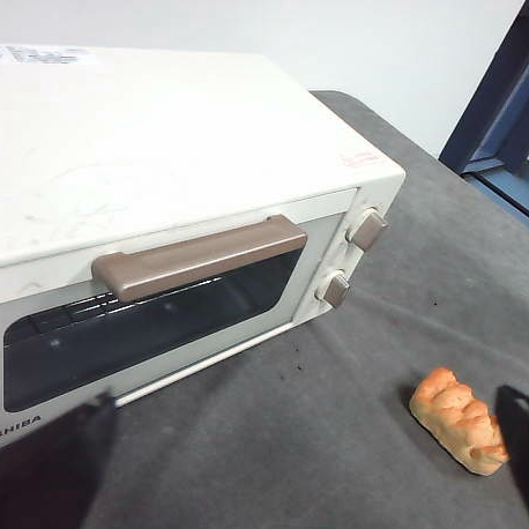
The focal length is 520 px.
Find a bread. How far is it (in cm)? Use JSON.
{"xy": [457, 419], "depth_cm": 49.2}
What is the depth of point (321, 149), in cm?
41.9
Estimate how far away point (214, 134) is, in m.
0.374
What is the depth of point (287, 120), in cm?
43.4
